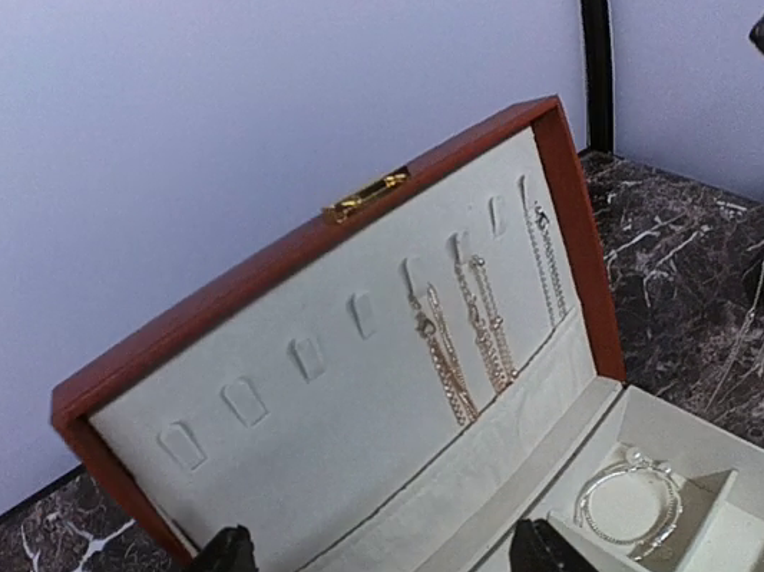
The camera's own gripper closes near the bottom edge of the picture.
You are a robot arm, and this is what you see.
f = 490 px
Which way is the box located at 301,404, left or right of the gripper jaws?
left

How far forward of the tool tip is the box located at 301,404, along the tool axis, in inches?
2.8 in

